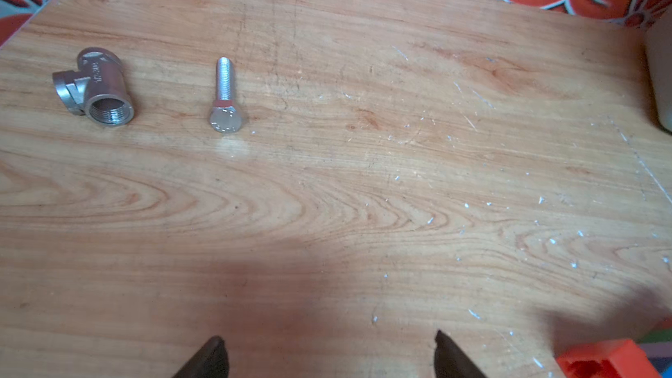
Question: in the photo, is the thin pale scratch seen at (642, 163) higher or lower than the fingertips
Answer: higher

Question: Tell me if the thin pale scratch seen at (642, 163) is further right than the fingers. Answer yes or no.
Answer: yes

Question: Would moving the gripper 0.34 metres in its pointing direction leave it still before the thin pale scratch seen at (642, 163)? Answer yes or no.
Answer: no

